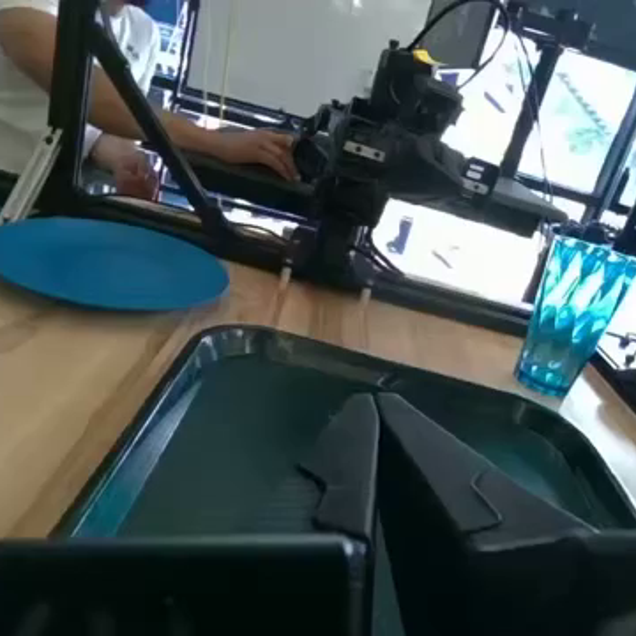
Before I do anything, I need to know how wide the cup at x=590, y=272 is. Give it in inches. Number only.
2.9
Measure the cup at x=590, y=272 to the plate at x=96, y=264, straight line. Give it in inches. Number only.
19.9
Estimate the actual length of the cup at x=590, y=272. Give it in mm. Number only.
169
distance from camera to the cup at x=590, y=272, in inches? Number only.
22.7
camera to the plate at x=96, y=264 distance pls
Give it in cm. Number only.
59.9
